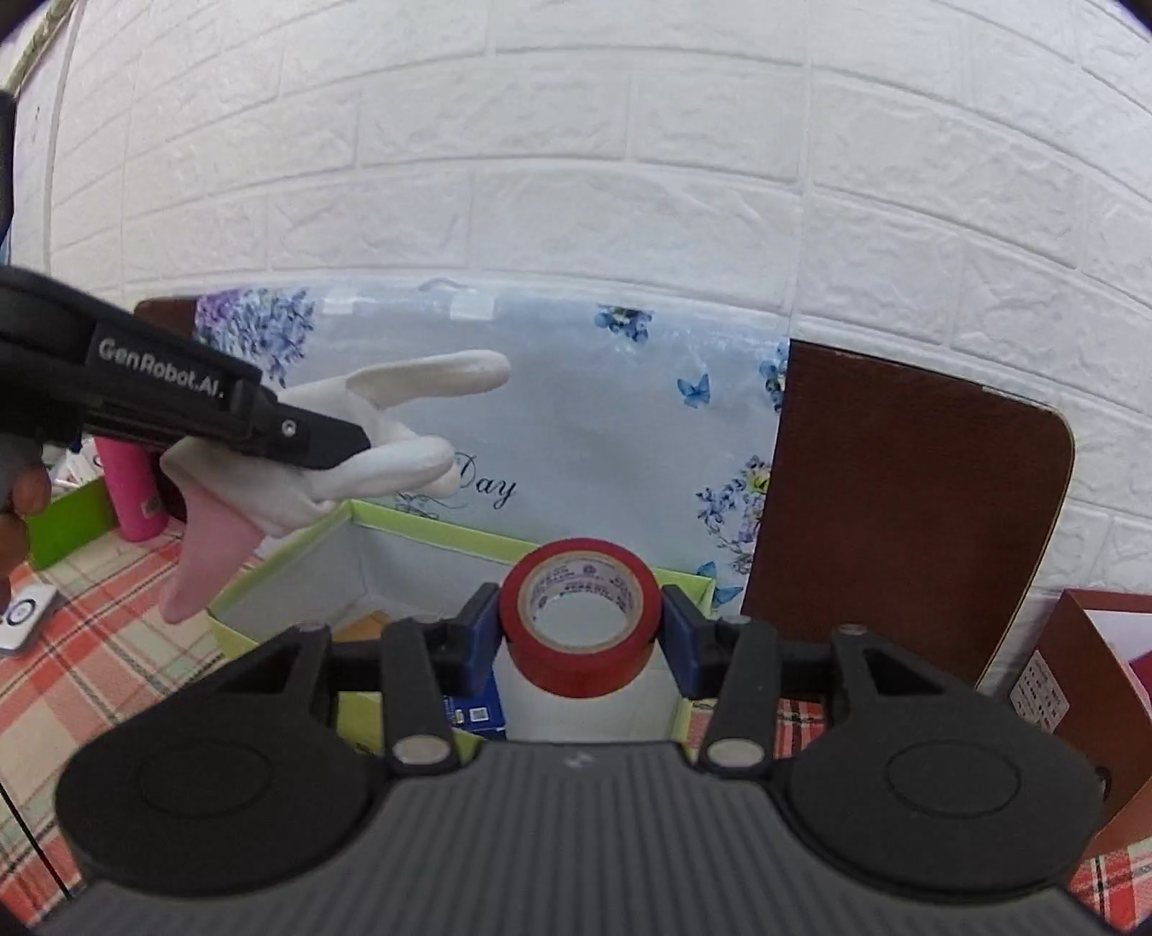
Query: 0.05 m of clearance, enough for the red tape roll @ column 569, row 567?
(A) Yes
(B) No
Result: A
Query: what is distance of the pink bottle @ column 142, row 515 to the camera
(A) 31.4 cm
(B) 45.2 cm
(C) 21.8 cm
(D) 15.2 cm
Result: B
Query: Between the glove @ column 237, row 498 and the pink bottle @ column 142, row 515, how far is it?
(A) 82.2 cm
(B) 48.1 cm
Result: B
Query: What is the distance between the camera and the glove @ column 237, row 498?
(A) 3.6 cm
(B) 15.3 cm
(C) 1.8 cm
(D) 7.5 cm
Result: B
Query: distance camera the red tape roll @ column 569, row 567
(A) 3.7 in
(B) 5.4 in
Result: B
